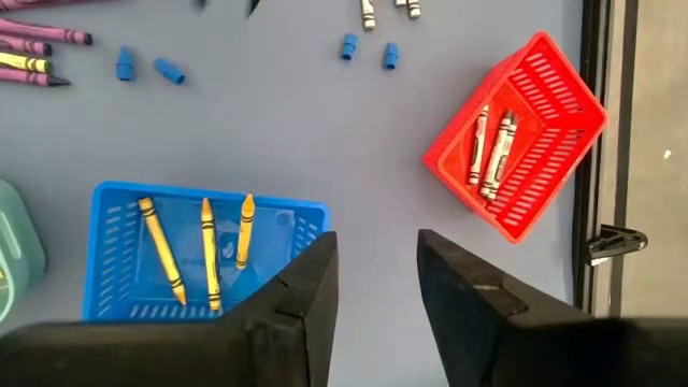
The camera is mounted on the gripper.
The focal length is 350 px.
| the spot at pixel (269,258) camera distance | 0.301m. |
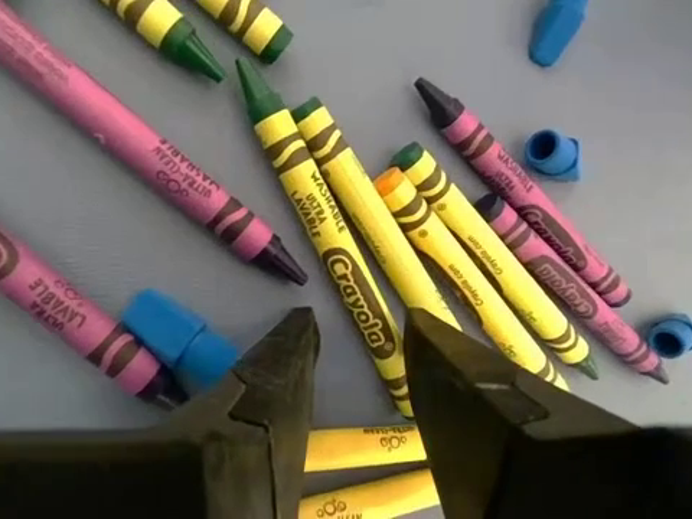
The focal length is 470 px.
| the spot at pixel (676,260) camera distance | 0.165m. |
